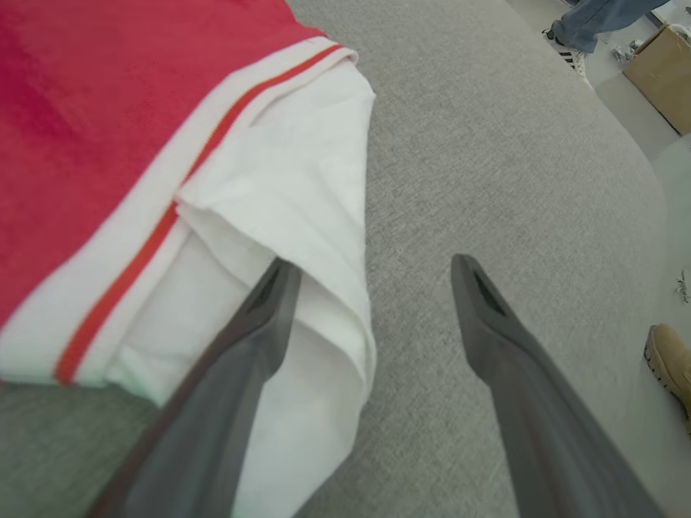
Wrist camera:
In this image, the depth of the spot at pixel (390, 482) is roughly 11 cm.
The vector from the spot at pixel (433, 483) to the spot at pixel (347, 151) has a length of 11 cm.
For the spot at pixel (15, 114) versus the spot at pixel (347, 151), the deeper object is the spot at pixel (347, 151).
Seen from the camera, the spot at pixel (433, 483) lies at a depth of 12 cm.
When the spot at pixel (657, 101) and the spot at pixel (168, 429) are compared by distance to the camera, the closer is the spot at pixel (168, 429).
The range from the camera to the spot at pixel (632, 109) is 163 cm.
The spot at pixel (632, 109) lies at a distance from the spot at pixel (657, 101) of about 31 cm.
